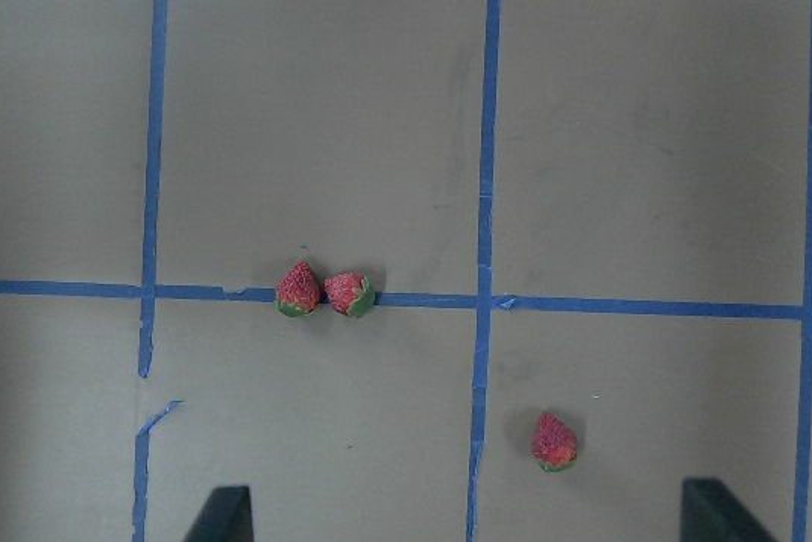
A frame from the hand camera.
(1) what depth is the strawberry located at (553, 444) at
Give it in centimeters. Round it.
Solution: 48cm
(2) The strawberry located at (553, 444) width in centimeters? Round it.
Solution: 3cm
